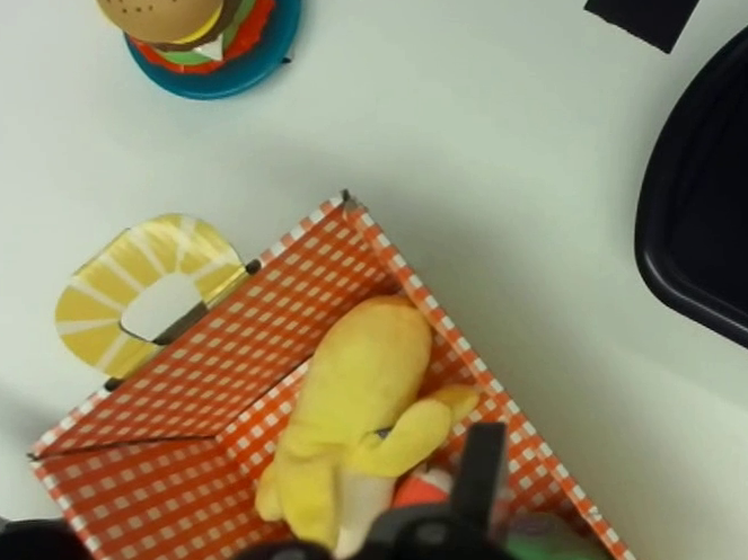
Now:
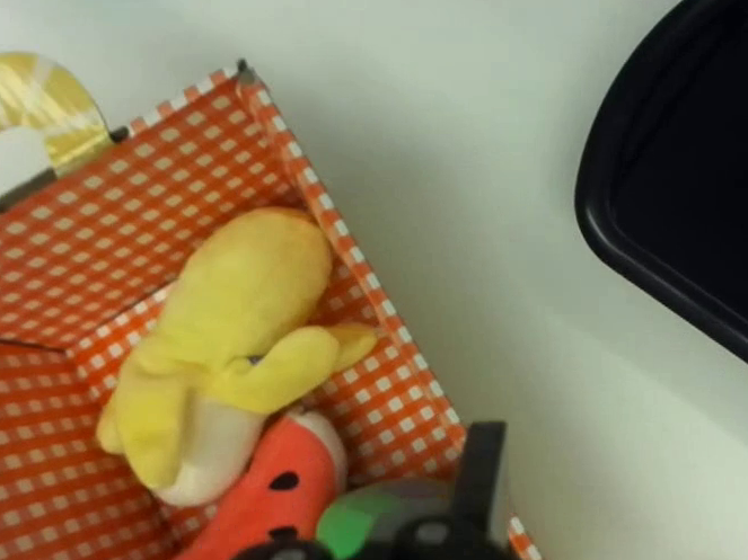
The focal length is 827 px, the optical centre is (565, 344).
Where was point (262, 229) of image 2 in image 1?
[373, 320]
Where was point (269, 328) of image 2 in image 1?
[390, 404]
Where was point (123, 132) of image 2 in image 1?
[256, 264]
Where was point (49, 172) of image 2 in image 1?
[201, 306]
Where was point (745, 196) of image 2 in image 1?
out of view
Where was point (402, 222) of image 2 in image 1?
[484, 288]
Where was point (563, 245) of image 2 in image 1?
[629, 291]
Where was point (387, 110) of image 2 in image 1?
[458, 191]
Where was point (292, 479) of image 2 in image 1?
hidden
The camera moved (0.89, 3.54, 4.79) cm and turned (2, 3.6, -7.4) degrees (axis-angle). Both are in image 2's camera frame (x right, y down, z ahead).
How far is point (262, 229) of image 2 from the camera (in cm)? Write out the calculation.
Same point in image 1: (373, 320)
Lens distortion: small
Corrected for the turn = (373, 320) rotated by (-2, -3.6, 7.4) degrees = (321, 320)
Parallax in y = 320 - 229 = 91 px
Pixels from centre = 320 - 344 = -24 px
Depth = (focal length * move down - pixels from centre * move ahead) / parallax = (827 * 3.54 - (-24) * 4.79) / 91 = (2927.58 - (-114.96)) / 91 = 3042.54 / 91 = 33.4 cm
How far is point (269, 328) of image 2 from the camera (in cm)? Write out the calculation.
Same point in image 1: (390, 404)
Lens distortion: small
Corrected for the turn = (390, 404) rotated by (-2, -3.6, 7.4) degrees = (326, 407)
Parallax in y = 407 - 328 = 79 px
Pixels from centre = 407 - 344 = 63 px
Depth = (focal length * move down - pixels from centre * move ahead) / parallax = (827 * 3.54 - 63 * 4.79) / 79 = (2927.58 - 301.77) / 79 = 2625.81 / 79 = 33.2 cm
